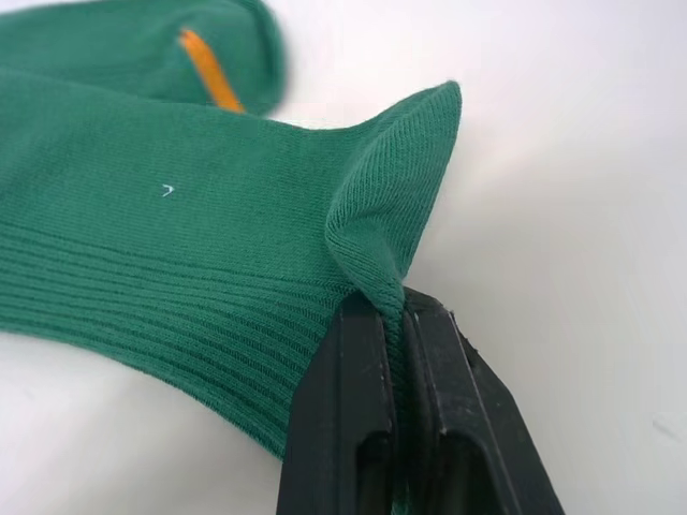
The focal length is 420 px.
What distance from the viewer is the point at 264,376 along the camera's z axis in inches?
3.57

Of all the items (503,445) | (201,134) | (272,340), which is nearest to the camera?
(503,445)

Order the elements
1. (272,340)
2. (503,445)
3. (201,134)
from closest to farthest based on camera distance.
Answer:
(503,445) → (272,340) → (201,134)

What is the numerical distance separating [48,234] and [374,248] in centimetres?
9.3

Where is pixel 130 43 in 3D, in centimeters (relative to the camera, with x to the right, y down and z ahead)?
(-7.9, -7.9, 15.4)

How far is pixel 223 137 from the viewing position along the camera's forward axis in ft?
0.423

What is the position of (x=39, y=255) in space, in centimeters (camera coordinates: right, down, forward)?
(-8.3, 0.0, 11.4)

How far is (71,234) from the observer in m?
0.117

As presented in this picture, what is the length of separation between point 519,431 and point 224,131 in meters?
0.113

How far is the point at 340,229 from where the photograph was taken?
0.311 ft

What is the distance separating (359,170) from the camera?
0.094 meters

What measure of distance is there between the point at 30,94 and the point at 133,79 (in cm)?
3.2

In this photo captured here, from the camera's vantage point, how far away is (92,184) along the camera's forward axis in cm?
12.4

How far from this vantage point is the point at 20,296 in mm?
108

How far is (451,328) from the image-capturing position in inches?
2.77

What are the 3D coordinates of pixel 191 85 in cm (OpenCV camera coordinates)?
(-5.2, -5.9, 14.3)

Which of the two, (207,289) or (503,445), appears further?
(207,289)

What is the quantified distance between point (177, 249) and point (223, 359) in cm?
3.5

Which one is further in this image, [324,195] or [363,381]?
[324,195]

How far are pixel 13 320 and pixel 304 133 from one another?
0.092 meters

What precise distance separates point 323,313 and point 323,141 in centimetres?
5.4

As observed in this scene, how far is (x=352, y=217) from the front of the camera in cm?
9.4

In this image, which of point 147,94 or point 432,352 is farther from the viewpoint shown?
point 147,94
